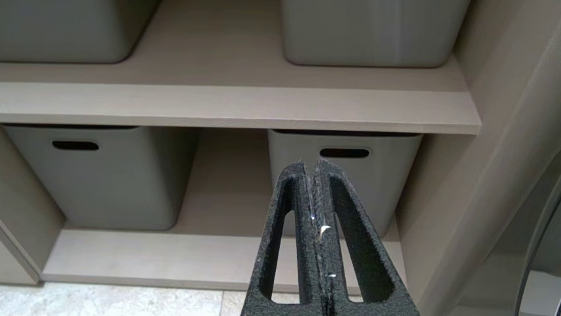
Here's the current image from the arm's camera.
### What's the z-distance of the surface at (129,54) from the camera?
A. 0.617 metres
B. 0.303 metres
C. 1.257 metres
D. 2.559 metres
A

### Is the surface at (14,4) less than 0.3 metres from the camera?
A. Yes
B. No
B

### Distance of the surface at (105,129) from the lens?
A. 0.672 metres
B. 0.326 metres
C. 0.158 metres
A

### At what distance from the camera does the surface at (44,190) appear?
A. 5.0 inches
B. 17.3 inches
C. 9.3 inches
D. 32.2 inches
D

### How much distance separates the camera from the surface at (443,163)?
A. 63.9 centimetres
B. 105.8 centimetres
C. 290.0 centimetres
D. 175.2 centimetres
A

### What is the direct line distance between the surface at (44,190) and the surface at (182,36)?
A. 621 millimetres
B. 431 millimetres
B

